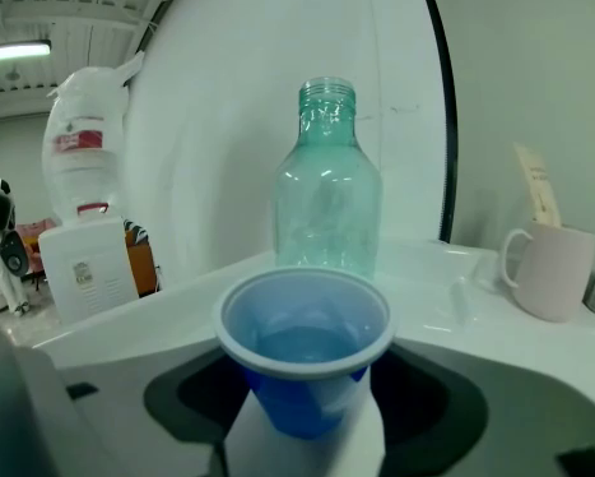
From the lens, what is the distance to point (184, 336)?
148mm

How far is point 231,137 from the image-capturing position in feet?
1.568

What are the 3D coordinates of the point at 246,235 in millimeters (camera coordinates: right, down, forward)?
(-136, -9, 504)

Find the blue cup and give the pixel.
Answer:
[305, 330]

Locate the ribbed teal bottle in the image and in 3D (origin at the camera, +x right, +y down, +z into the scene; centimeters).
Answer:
[329, 191], at (3.1, -4.5, 18.2)

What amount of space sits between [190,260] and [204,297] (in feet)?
2.379

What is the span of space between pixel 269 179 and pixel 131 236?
1702 mm

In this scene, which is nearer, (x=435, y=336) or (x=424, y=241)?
(x=435, y=336)

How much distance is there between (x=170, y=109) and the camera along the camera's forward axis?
2.455ft

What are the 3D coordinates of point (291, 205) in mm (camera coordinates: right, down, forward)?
(-7, -36, 209)

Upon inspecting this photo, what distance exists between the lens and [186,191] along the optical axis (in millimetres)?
709

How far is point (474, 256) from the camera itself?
198 mm

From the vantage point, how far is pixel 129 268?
521 millimetres

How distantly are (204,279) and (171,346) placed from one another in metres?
0.086

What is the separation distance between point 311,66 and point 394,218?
12.96 inches

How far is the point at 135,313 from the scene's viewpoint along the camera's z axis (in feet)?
0.473

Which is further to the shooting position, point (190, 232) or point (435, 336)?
point (190, 232)

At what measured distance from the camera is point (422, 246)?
24.2 cm

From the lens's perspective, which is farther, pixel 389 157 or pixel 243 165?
pixel 243 165
